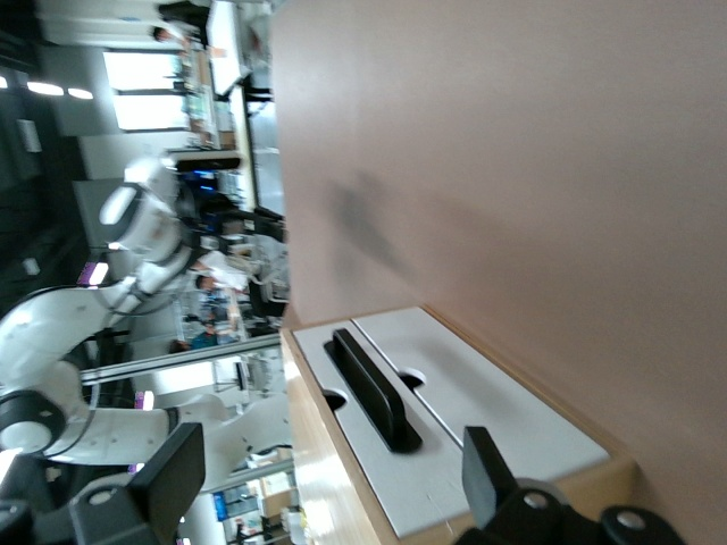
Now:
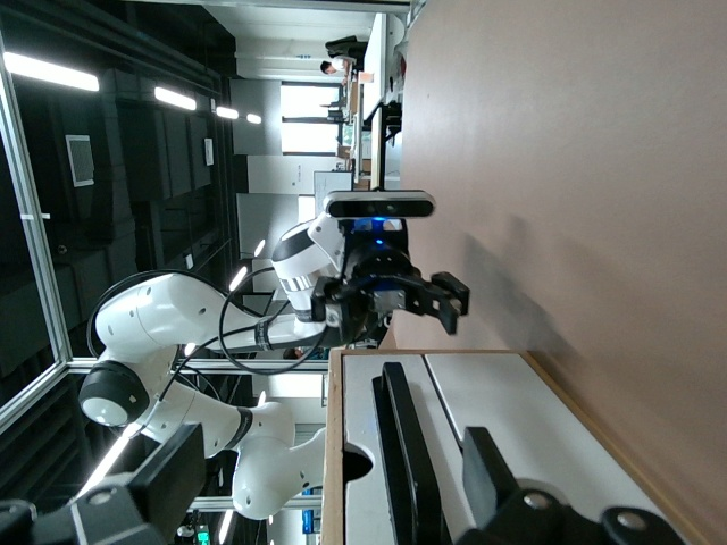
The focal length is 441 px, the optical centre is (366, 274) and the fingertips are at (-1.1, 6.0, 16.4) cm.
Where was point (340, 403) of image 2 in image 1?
[306, 366]
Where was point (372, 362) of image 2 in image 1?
[316, 333]
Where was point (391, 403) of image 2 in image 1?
[349, 356]
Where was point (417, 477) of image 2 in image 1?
[386, 392]
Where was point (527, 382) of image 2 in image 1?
[431, 326]
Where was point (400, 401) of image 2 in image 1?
[356, 352]
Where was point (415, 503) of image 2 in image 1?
[388, 406]
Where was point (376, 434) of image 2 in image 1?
[341, 379]
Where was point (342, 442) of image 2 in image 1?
[320, 390]
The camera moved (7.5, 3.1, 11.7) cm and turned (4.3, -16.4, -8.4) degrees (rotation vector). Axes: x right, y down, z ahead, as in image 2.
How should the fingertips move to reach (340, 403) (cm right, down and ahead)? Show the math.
Same point in image 1: (306, 366)
Lens distortion: small
With the camera's turn undone = (306, 366) rotated by (-4.3, 16.4, 8.4) degrees = (417, 400)
Parallax in x = 417 - 340 = 77 px
Pixels from centre = 417 - 366 = 51 px
Depth = (focal length × move right - pixels from centre × move ahead) / parallax = (441 × 7.5 - 51 × 11.7) / 77 = (3307.5 - 596.7) / 77 = 2710.8 / 77 = 35.2 cm
Right of the camera = (x - centre x) × depth / focal length = (340 - 366) × 35.2 / 441 = -2.1 cm
Down from the camera = (y - centre y) × depth / focal length = (403 - 274) × 35.2 / 441 = 10.3 cm
Offset = (right, down, depth) - fingertips = (-2.1, 10.3, 35.2) - (-1.1, 6.0, 16.4) = (-1.0, 4.3, 18.8) cm
Is that point where the fingertips would close? no
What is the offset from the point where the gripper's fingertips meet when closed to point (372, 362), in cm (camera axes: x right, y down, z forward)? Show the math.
Same point in image 1: (316, 333)
Lens distortion: small
With the camera's turn undone = (316, 333) rotated by (-4.3, 16.4, 8.4) degrees = (432, 369)
Parallax in x = 432 - 372 = 60 px
Pixels from centre = 432 - 366 = 66 px
Depth = (focal length × move right - pixels from centre × move ahead) / parallax = (441 × 7.5 - 66 × 11.7) / 60 = (3307.5 - 772.2) / 60 = 2535.3 / 60 = 42.3 cm
Right of the camera = (x - centre x) × depth / focal length = (372 - 366) × 42.3 / 441 = 0.6 cm
Down from the camera = (y - centre y) × depth / focal length = (362 - 274) × 42.3 / 441 = 8.4 cm
Offset = (right, down, depth) - fingertips = (0.6, 8.4, 42.3) - (-1.1, 6.0, 16.4) = (1.7, 2.4, 25.9) cm
Is that point where the fingertips would close? no
